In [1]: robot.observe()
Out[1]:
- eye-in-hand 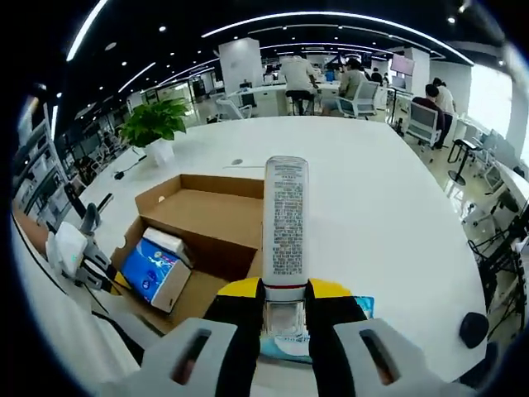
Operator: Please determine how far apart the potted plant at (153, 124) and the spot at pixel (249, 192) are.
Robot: Around 0.603m
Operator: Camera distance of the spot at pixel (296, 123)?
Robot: Around 0.864m
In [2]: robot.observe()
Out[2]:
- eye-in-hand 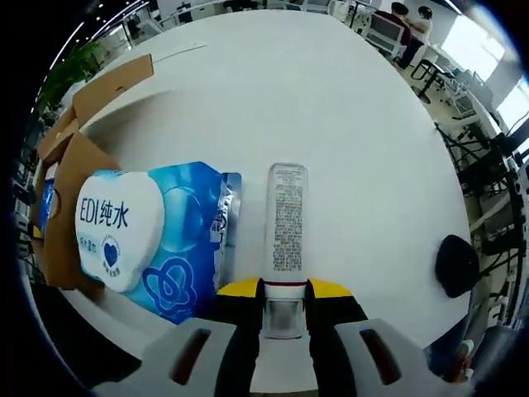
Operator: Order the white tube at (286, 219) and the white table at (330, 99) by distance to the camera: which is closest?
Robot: The white tube
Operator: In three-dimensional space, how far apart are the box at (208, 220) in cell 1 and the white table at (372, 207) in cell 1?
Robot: Around 0.352m
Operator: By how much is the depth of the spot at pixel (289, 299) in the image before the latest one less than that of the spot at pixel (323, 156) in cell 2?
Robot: 0.065m
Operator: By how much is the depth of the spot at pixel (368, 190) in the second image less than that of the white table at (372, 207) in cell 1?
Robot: 0.216m
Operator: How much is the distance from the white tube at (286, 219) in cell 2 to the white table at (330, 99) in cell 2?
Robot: Around 0.179m
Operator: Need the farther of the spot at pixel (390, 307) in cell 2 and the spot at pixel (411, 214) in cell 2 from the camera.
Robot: The spot at pixel (411, 214) in cell 2
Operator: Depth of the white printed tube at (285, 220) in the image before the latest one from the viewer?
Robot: Around 0.101m
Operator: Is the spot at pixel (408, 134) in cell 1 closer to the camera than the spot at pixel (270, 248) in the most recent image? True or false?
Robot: False
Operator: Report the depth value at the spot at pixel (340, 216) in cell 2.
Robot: Around 0.143m
